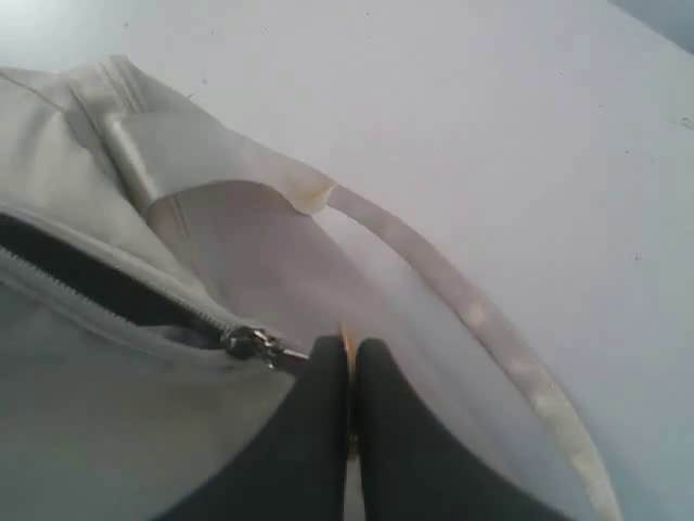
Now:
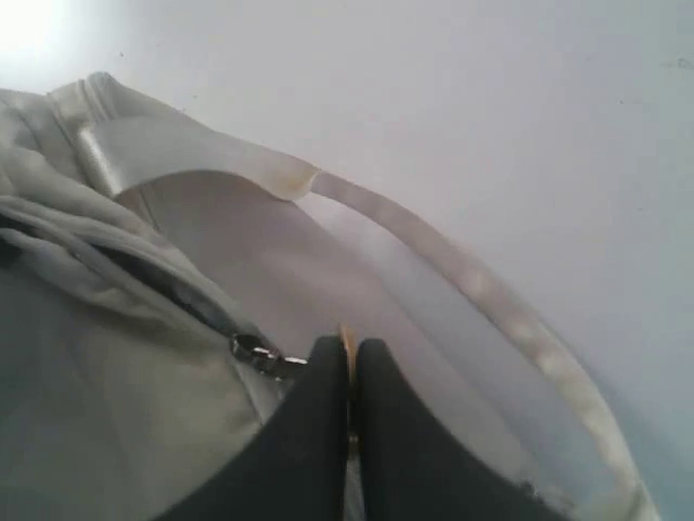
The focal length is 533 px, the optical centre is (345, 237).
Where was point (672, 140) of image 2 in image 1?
[673, 202]
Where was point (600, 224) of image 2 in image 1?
[600, 272]
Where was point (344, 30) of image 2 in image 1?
[370, 49]
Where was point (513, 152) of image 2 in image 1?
[525, 192]
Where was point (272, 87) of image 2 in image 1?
[292, 94]
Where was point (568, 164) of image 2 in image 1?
[576, 211]
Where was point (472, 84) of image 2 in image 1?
[491, 120]
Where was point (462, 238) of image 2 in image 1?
[469, 269]
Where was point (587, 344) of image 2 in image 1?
[578, 385]
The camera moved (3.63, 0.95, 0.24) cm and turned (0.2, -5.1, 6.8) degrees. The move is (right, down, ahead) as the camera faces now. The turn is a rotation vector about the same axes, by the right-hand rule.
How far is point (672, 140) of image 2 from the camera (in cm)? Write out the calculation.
Match in image 1: (673, 202)
Lens distortion: small
With the camera's turn undone = (673, 202) rotated by (-0.2, 5.1, -6.8) degrees = (735, 158)
Disparity in x = 735 − 672 = 63 px
Pixels from centre = 735 − 345 = 390 px
Depth = (focal length × move right − pixels from centre × move ahead) / disparity = (533 × 3.63 − 390 × 0.24) / 63 = (1934.79 − 93.6) / 63 = 1841.19 / 63 = 29.2 cm
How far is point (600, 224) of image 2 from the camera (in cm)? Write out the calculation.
Match in image 1: (600, 272)
Lens distortion: small
With the camera's turn undone = (600, 272) rotated by (-0.2, 5.1, -6.8) degrees = (664, 241)
Disparity in x = 664 − 600 = 64 px
Pixels from centre = 664 − 345 = 319 px
Depth = (focal length × move right − pixels from centre × move ahead) / disparity = (533 × 3.63 − 319 × 0.24) / 64 = (1934.79 − 76.56) / 64 = 1858.23 / 64 = 29.0 cm
